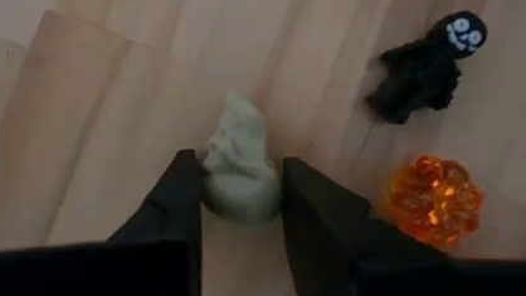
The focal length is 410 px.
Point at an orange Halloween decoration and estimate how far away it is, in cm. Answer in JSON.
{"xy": [434, 199], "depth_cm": 10.2}
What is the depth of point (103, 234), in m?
0.110
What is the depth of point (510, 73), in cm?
11.5
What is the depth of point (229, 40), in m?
0.113
